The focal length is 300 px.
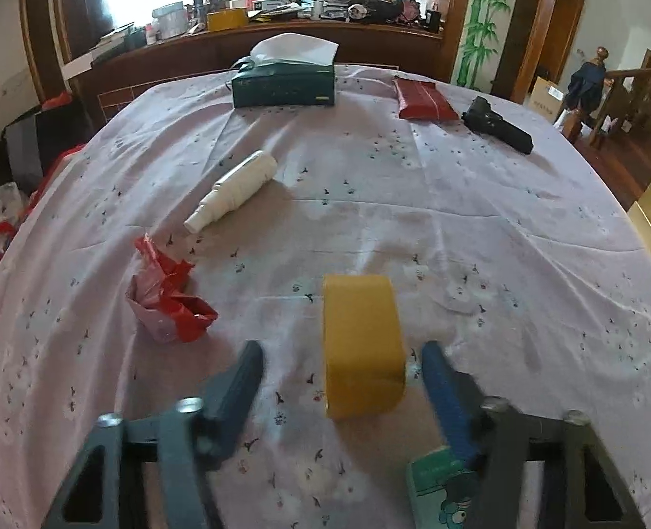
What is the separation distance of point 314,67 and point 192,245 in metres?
0.297

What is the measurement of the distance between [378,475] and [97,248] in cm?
28.5

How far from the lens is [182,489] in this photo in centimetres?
4.4

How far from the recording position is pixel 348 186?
0.264m

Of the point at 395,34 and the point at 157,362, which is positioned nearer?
the point at 157,362

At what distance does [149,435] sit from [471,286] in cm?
21.3

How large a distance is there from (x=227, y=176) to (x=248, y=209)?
0.035 m

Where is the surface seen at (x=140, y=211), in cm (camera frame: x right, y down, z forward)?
(-18.0, -5.2, 24.2)

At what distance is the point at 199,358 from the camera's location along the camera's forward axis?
166mm

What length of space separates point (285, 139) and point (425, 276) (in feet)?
0.724

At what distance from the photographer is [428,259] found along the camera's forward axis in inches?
8.49

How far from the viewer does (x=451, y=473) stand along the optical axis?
0.362ft

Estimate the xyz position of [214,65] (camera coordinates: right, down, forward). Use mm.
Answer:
(-290, -508, 591)

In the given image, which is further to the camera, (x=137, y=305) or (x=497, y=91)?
(x=497, y=91)

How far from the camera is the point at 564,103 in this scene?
186.8 centimetres

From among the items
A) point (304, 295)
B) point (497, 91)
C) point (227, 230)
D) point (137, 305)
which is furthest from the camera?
point (497, 91)

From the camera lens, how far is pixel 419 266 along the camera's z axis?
0.693 feet

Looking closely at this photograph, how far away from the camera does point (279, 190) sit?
0.260m

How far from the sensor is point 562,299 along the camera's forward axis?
0.630 ft

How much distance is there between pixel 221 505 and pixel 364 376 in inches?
4.53

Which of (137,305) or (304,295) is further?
(304,295)

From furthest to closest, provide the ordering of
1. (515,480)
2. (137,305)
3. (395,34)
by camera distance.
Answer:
1. (395,34)
2. (137,305)
3. (515,480)

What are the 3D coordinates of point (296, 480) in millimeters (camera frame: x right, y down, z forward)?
(-17, 114, 126)
